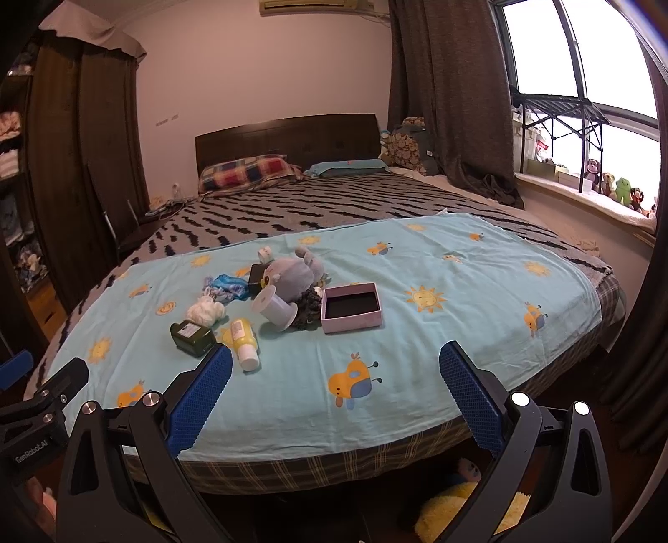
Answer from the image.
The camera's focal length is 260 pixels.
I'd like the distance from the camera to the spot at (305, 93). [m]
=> Approximately 1.667 metres.
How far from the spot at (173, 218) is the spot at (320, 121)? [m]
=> Estimated: 1.317 metres.
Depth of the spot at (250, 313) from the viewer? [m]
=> Approximately 0.390 metres.
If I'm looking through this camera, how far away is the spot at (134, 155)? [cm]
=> 147.9 centimetres from the camera.
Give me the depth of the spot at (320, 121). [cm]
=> 176.2 centimetres.
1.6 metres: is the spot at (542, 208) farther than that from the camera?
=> No.
